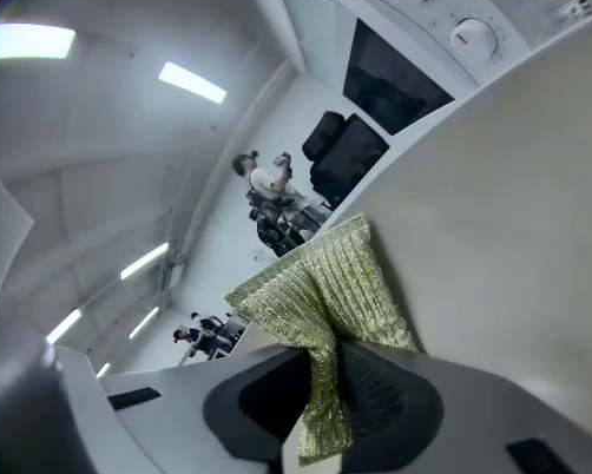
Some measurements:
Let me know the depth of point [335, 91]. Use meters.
2.6
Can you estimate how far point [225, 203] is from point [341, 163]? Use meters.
3.7
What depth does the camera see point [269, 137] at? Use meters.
3.4
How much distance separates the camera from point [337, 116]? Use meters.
1.0
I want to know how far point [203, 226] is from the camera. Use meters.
4.5
